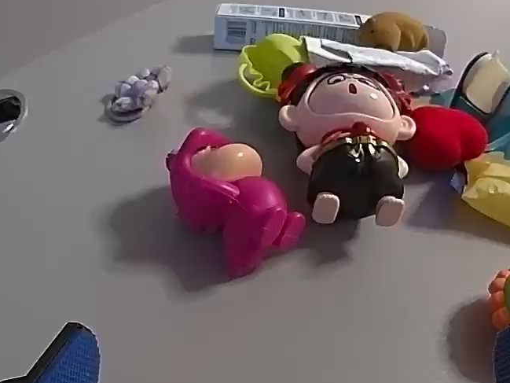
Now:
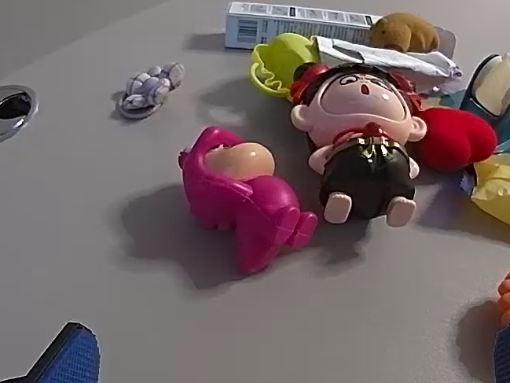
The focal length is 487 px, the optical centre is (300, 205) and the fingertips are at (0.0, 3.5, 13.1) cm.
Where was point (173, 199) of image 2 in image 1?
[160, 202]
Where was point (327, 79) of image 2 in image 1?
[315, 78]
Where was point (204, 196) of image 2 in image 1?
[191, 198]
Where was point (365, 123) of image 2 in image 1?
[353, 123]
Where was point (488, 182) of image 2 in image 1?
[479, 180]
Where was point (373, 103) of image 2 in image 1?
[361, 102]
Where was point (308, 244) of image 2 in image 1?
[296, 245]
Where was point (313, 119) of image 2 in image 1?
[301, 119]
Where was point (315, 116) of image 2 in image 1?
[303, 117]
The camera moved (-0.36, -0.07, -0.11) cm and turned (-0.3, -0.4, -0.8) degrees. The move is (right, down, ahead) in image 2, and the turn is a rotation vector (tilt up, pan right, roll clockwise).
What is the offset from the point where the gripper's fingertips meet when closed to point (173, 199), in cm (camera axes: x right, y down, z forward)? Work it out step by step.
In image 1: (160, 202)
Lens distortion: small
Without the rotation = (160, 202) rotated by (0.3, 0.4, 0.8) degrees = (164, 198)
Parallax in x = 164 - 173 = -9 px, too small to triangulate
Depth: about 22.9 cm
Right of the camera = (x - centre x) * depth / focal length = (173 - 300) * 22.9 / 487 = -6.0 cm
Down from the camera = (y - centre y) * depth / focal length = (199 - 205) * 22.9 / 487 = -0.3 cm
From the fingertips = (right, down, depth) - fingertips = (-6.0, -0.3, 22.9) - (0.0, 3.5, 13.1) = (-6.0, -3.8, 9.8) cm
Between the fingers? no
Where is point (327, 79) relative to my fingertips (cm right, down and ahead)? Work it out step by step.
In image 1: (315, 78)
Lens distortion: small
Without the rotation = (315, 78) rotated by (0.3, 0.4, 0.8) degrees = (320, 75)
Parallax in x = 320 - 327 = -7 px, too small to triangulate
Depth: about 24.1 cm
Right of the camera: about 1.4 cm
Down from the camera: about -6.4 cm
From the fingertips = (right, down, depth) - fingertips = (1.4, -6.4, 24.1) - (0.0, 3.5, 13.1) = (1.4, -9.9, 11.0) cm
Between the fingers? no
